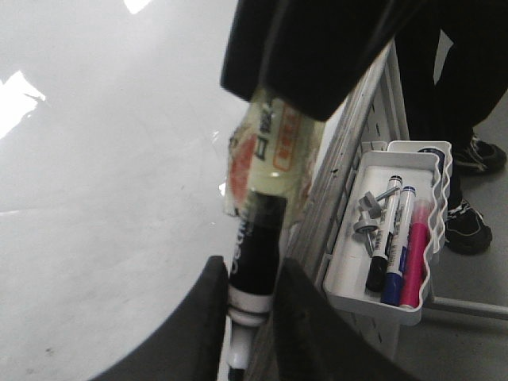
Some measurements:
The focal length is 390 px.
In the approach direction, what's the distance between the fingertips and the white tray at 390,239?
25.2 centimeters
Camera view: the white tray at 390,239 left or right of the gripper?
right
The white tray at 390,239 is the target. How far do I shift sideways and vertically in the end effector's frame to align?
right by 14.2 centimeters, down by 13.0 centimeters
